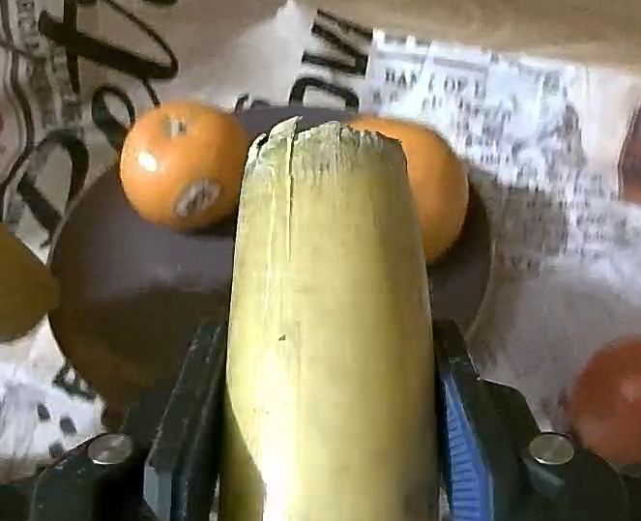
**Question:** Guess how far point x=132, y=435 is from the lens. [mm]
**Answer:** approximately 86 mm

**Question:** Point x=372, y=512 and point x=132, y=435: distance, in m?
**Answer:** approximately 0.038 m

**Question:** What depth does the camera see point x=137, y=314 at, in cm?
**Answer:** approximately 24.6 cm

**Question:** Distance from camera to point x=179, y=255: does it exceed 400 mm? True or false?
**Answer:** false

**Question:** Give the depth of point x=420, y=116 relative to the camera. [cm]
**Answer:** approximately 34.5 cm

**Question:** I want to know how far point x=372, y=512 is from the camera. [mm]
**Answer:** approximately 82 mm

